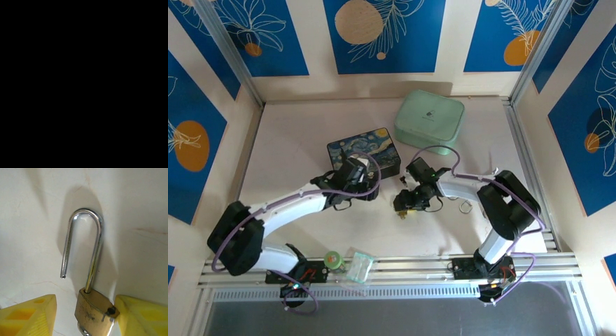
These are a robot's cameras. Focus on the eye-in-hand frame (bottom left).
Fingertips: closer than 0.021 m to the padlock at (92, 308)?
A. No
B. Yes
B

